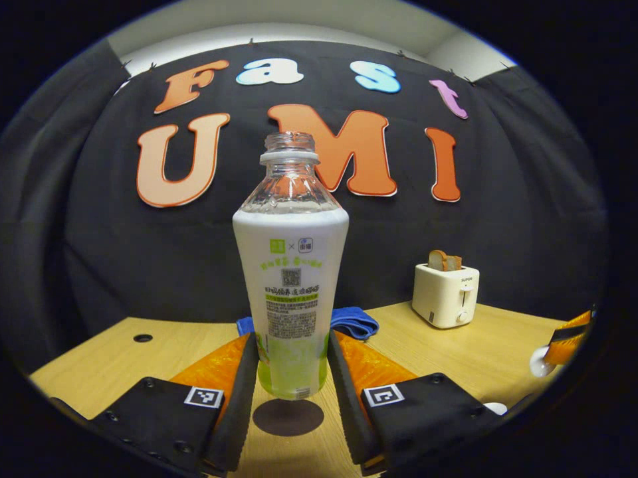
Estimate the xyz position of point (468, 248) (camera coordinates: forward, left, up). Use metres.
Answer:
(0.687, -0.597, -0.039)

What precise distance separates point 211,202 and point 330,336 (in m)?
0.454

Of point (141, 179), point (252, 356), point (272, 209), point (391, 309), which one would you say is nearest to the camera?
point (272, 209)

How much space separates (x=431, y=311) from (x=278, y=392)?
0.465 meters

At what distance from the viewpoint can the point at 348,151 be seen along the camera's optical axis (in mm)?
527

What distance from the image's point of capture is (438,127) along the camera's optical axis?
0.597 m

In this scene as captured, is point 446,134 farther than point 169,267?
Yes

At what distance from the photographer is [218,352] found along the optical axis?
9.6 cm

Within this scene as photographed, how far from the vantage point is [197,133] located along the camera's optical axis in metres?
0.447

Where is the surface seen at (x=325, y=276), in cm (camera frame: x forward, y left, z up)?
(9.8, -0.3, -2.0)

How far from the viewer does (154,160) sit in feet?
1.383

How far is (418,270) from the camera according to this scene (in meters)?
0.572

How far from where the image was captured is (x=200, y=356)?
312 mm

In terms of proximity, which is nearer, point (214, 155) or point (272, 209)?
point (272, 209)

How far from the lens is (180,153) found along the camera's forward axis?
441 millimetres

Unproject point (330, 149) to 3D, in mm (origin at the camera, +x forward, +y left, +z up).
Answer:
(517, -37, 267)

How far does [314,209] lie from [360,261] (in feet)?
1.615

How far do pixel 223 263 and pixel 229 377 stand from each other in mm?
446

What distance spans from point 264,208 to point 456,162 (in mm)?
825

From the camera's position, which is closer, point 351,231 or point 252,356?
point 252,356

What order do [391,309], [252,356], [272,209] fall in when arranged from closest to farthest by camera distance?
1. [272,209]
2. [252,356]
3. [391,309]

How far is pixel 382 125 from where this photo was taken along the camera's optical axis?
0.544 m

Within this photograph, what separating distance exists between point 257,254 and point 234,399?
0.074 m
